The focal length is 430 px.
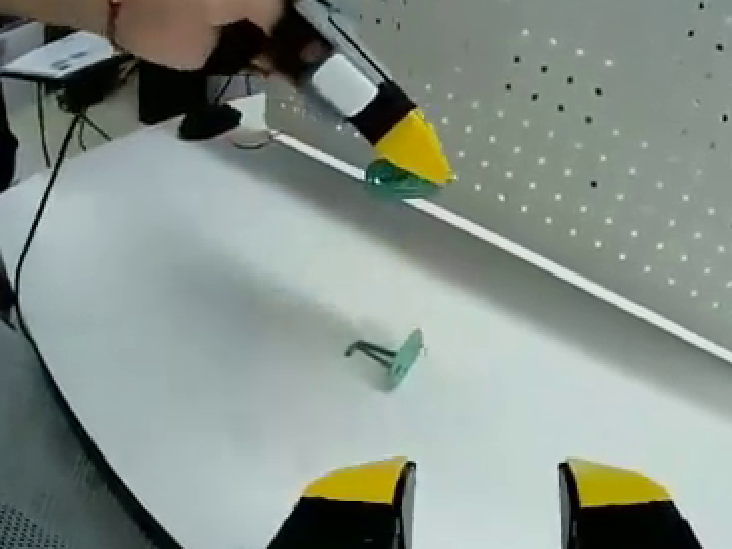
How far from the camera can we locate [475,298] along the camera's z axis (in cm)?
33.9

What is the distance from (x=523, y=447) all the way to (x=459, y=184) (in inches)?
10.22

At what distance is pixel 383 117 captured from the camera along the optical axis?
204 mm

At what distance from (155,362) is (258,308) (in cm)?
8.8

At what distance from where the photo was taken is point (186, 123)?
52.6cm

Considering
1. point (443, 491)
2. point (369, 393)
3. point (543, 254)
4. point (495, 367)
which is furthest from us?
point (543, 254)

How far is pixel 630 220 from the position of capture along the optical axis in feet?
1.010

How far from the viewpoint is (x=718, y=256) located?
26.5 centimetres

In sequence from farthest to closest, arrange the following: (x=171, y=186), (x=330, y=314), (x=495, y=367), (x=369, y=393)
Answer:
(x=171, y=186), (x=330, y=314), (x=495, y=367), (x=369, y=393)

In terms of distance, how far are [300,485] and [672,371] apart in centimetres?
30.5

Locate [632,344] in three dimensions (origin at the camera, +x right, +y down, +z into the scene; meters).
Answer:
(0.224, 0.064, 0.308)

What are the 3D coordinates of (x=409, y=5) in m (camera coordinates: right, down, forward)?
(0.026, -0.255, 0.345)

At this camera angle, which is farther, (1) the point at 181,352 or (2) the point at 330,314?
(2) the point at 330,314

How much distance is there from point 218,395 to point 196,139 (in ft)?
1.297

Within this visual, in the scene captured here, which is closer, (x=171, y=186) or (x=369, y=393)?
(x=369, y=393)

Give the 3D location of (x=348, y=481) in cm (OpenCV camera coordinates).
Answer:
(-0.7, 4.9, 9.4)

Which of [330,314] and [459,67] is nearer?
[330,314]

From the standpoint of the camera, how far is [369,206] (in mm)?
434

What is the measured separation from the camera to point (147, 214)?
384 mm

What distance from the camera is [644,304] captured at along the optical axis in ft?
1.087

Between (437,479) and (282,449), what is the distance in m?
0.088

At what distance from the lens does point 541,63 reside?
297mm

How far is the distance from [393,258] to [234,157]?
25.6 centimetres
